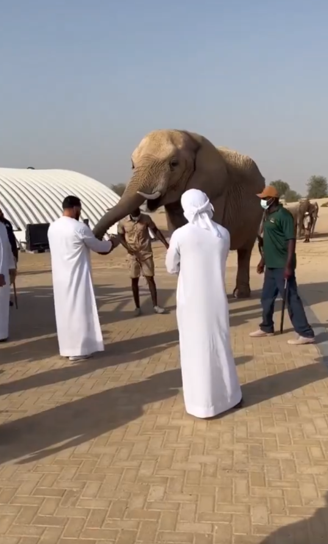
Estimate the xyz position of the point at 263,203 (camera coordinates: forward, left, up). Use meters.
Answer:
(7.34, -1.24, 0.86)

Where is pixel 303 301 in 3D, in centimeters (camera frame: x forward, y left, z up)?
(1061, -252, -53)

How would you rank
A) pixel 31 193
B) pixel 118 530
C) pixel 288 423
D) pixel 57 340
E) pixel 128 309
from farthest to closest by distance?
pixel 31 193 → pixel 128 309 → pixel 57 340 → pixel 288 423 → pixel 118 530

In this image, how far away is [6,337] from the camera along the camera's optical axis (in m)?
7.95

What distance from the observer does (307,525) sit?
3293mm

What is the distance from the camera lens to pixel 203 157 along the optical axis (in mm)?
8931

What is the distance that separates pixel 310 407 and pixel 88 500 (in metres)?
2.31

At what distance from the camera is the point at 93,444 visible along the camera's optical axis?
14.8ft

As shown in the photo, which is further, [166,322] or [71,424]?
[166,322]

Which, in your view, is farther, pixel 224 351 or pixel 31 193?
pixel 31 193

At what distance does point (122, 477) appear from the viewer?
12.9 ft

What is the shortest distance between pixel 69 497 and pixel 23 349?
4.05m

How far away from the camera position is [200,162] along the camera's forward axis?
8.88 m

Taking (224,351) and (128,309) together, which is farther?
(128,309)

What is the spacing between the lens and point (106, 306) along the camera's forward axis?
10.6m

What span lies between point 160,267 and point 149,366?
11.5 metres

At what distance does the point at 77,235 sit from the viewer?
6619mm

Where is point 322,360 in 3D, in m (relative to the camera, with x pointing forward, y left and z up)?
(6.62, -1.79, -1.00)

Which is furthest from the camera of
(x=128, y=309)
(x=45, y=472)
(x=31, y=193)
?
(x=31, y=193)

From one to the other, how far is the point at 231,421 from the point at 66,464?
4.68 feet

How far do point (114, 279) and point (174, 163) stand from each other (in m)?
6.87

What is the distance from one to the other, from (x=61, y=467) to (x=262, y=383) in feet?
8.06

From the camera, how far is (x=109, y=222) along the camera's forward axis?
8.21 metres
